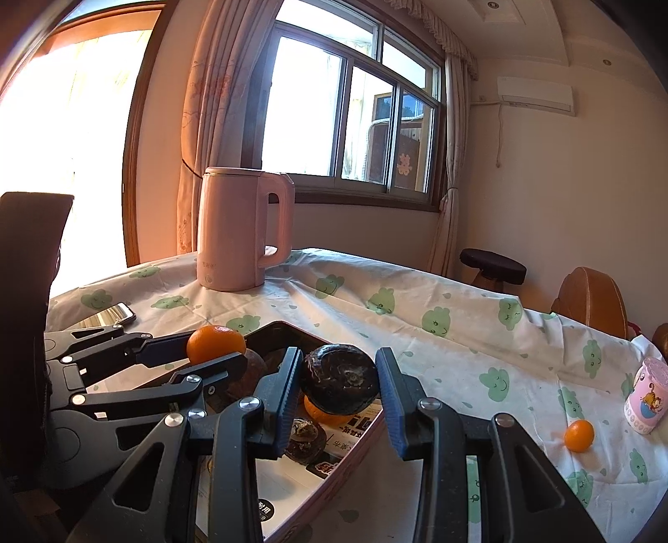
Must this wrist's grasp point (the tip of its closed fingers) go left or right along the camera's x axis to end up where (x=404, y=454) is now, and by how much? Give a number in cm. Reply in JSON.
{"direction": "right", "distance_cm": 2.0}

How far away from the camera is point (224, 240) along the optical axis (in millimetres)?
400

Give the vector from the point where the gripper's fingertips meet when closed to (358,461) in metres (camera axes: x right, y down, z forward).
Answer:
(0.014, 0.091, 0.028)

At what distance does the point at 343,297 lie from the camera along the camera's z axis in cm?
41.6

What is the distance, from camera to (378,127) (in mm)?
1586

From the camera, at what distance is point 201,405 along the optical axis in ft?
0.315

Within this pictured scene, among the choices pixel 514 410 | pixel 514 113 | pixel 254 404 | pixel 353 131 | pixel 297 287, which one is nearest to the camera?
pixel 254 404

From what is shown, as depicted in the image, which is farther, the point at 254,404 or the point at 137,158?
the point at 137,158

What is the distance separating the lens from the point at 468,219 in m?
2.248

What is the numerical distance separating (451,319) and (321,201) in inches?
45.76

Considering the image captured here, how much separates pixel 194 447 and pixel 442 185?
247.7cm

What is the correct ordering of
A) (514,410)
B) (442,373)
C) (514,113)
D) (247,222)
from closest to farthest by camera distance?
(514,410), (442,373), (247,222), (514,113)

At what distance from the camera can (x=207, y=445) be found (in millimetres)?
62

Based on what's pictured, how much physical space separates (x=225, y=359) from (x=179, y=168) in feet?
3.397

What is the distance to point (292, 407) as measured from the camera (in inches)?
3.55

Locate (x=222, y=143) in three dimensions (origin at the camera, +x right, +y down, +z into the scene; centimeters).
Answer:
(-46.1, -57.9, 83.8)

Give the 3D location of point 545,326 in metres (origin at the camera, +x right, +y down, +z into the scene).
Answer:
(0.327, 0.060, 0.299)

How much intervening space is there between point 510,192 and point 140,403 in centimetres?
263.5

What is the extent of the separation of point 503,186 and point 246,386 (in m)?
2.583

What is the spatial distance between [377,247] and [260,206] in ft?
4.707

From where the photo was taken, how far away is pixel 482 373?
276 millimetres

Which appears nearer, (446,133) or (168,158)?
(168,158)

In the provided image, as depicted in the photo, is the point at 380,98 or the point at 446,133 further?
the point at 446,133

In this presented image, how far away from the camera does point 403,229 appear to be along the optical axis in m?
1.908

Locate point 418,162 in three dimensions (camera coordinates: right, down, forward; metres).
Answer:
(0.724, -1.119, 2.011)

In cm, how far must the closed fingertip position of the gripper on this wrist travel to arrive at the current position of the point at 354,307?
26.7

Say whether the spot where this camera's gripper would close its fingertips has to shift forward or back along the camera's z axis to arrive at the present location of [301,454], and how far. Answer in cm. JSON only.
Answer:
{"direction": "forward", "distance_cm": 2.6}
